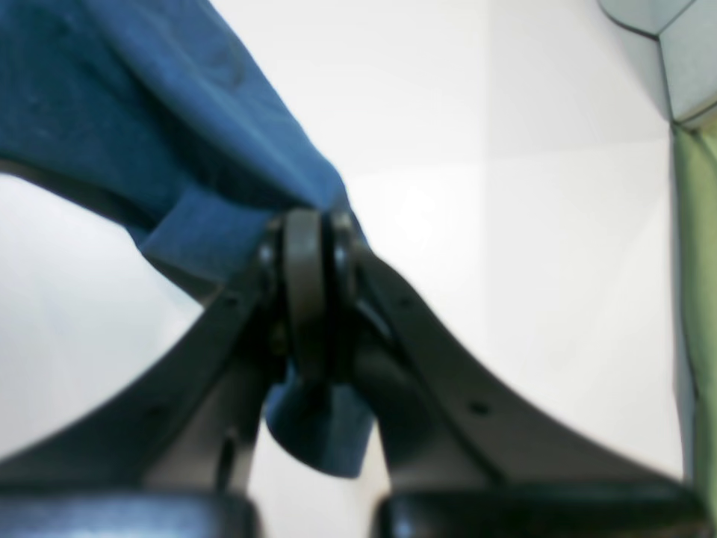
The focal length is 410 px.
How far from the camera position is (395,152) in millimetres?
280

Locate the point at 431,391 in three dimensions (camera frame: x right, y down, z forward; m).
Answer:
(0.011, 0.018, 0.063)

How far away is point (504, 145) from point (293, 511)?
27.6cm

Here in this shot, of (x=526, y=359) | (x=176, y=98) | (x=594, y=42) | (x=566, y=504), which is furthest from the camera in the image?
(x=594, y=42)

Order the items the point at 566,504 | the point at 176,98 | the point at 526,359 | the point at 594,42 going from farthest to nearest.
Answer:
the point at 594,42, the point at 526,359, the point at 176,98, the point at 566,504

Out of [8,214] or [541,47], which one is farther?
[541,47]

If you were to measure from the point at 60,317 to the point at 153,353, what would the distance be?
0.159 ft

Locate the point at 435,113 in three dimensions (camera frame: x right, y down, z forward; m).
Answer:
(0.054, -0.111, 0.301)

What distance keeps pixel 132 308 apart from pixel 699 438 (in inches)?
14.26

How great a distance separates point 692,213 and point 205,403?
0.401 meters

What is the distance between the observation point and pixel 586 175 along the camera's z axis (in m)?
0.327

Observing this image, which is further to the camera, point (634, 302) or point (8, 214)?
point (634, 302)

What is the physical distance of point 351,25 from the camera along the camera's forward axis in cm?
30.1

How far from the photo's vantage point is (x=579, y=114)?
0.345m

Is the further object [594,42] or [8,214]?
[594,42]

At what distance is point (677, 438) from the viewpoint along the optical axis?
0.284 meters

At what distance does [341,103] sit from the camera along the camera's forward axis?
0.913ft

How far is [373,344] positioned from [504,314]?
0.204 metres

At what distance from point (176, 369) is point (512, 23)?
1.307 ft

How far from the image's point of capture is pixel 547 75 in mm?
348

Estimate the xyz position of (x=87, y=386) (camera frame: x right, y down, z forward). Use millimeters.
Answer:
(-130, 57, 185)

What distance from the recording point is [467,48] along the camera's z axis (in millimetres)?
330

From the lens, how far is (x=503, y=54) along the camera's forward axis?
0.341 metres
